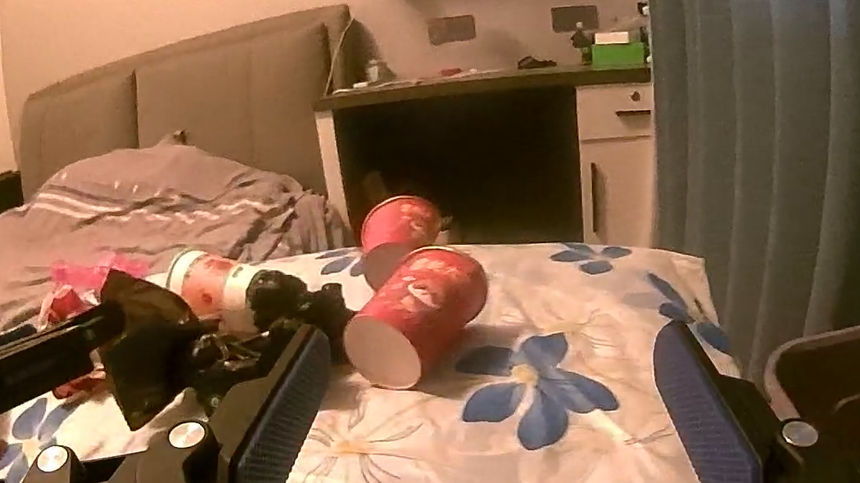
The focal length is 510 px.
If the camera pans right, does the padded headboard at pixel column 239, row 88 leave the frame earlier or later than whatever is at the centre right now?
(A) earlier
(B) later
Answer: A
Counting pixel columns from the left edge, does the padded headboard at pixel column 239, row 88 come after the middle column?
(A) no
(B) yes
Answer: A
